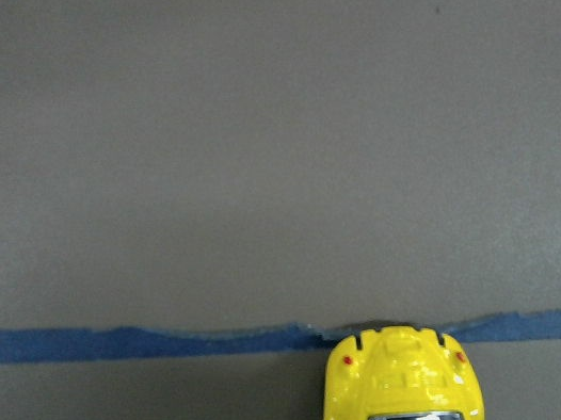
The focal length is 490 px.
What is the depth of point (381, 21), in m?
0.14
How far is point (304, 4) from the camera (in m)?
0.14
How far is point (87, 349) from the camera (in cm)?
14.4
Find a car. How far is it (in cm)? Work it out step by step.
Position in the image: (403, 399)
Edge pixels: (323, 409), (483, 409)
Size in pixels = 483 - 323 = 160 px
Actual size: about 4.4 cm
Distance from the camera = focal length * actual size / size in pixels = 490 * 4.4 / 160 = 13.5 cm
